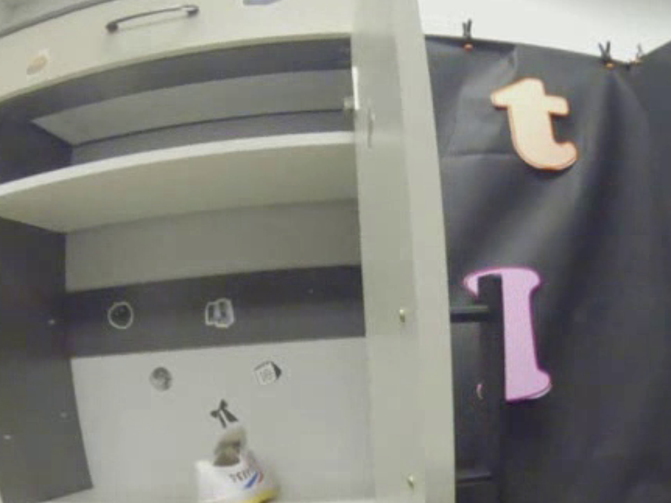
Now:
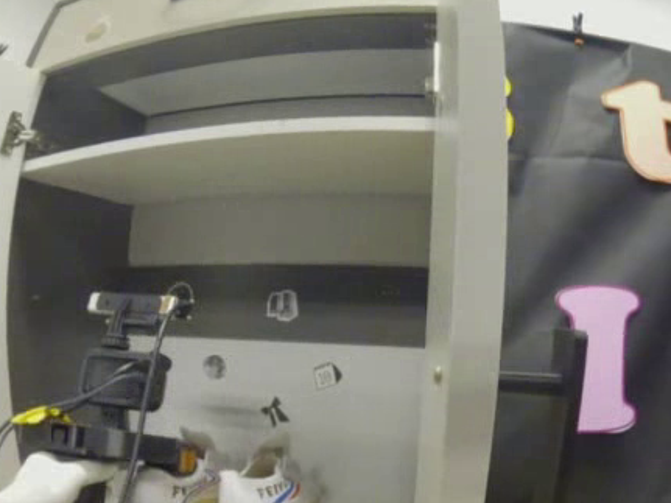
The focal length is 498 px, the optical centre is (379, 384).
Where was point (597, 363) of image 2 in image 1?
[511, 336]
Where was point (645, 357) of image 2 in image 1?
[553, 327]
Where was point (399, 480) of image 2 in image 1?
[353, 459]
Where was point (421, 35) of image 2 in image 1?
[338, 57]
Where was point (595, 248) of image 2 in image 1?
[496, 234]
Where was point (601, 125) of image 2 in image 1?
[491, 123]
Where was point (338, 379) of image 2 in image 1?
[279, 375]
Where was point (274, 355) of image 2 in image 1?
[216, 361]
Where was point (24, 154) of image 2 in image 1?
out of view
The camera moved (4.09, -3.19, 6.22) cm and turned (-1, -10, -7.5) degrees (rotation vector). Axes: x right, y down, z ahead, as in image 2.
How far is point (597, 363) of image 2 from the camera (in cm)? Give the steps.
Match in image 1: (511, 336)
Lens distortion: too large to triangulate
Depth ≈ 88.8 cm
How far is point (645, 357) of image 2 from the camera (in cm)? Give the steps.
Match in image 1: (553, 327)
Lens distortion: too large to triangulate
Depth ≈ 86.7 cm
